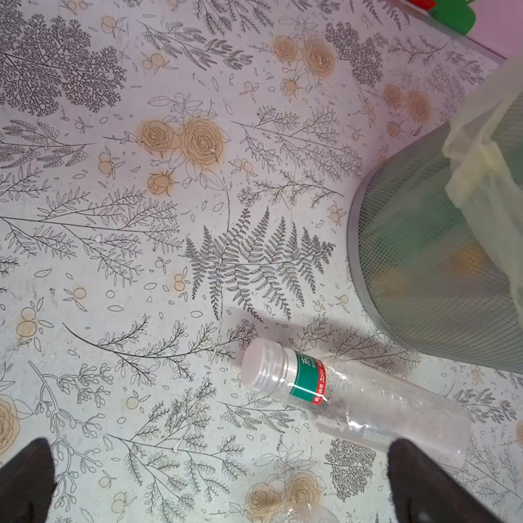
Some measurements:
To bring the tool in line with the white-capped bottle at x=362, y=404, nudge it right.
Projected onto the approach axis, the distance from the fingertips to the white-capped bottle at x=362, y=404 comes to 12.8cm.
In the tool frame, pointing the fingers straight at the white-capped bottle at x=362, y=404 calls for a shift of 10.6cm right and 12.9cm down.
